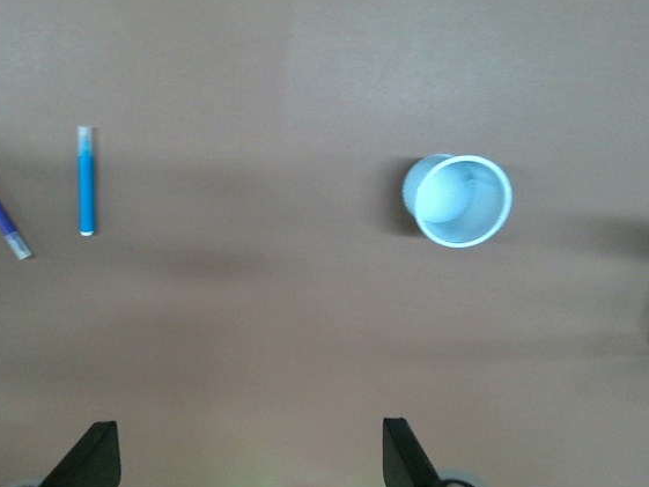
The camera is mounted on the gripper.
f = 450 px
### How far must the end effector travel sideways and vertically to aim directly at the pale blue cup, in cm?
Right by 21.8 centimetres; up by 9.7 centimetres

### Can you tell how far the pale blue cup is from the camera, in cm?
About 51.6 centimetres

